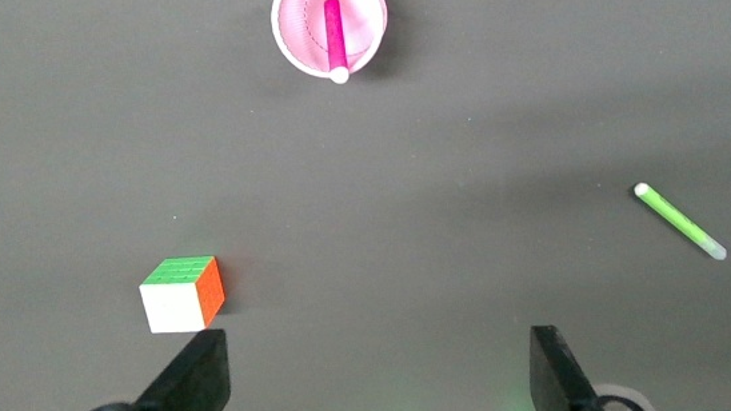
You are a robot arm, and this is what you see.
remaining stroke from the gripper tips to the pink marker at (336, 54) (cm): 26
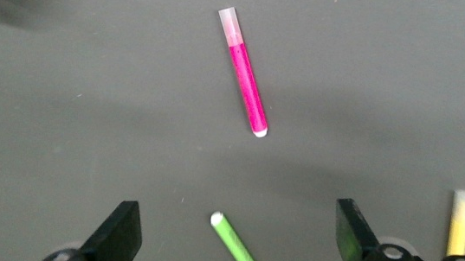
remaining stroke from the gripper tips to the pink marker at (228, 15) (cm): 17
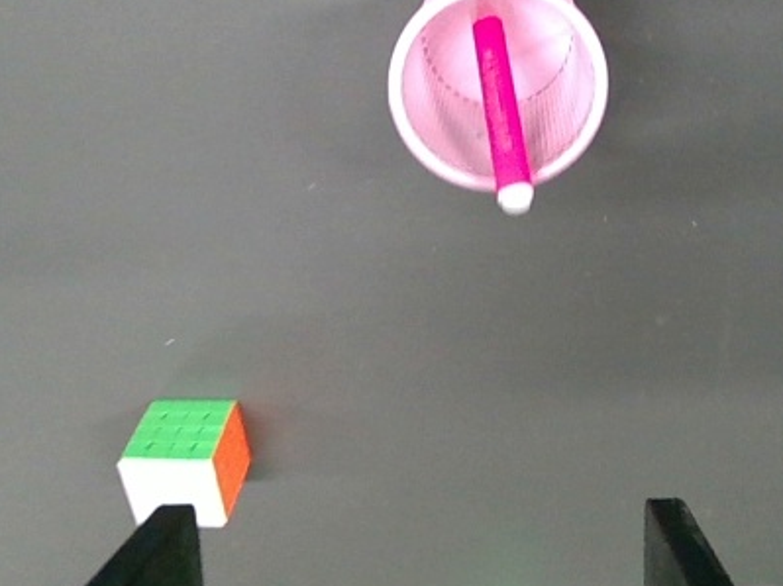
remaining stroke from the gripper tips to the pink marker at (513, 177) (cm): 16
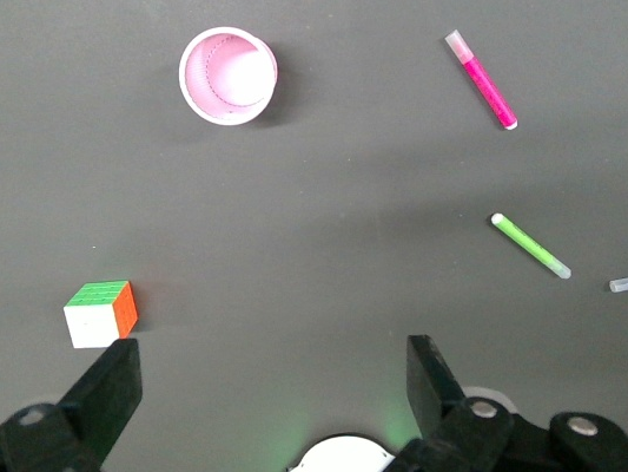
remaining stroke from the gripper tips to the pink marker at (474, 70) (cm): 36
